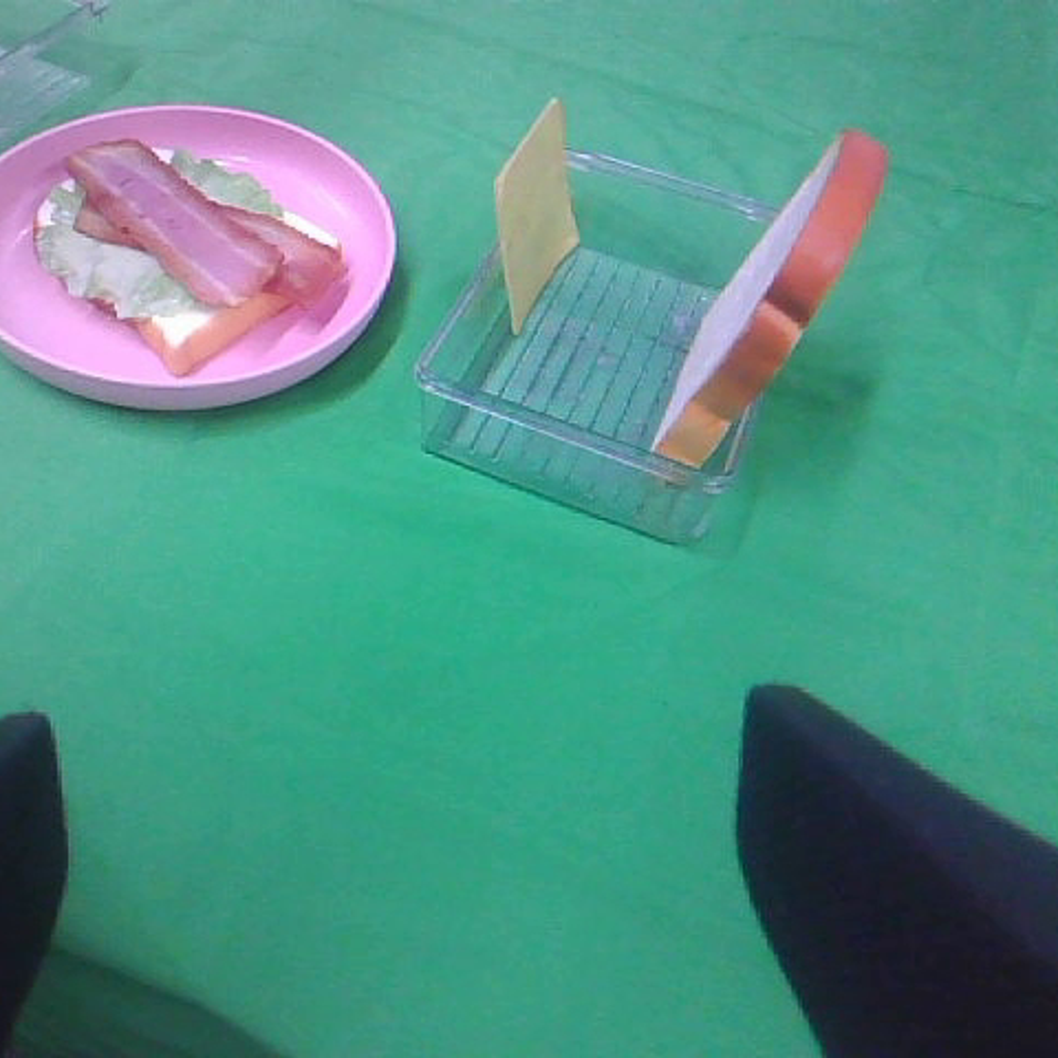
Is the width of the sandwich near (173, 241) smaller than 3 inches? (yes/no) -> no
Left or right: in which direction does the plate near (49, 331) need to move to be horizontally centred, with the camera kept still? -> right
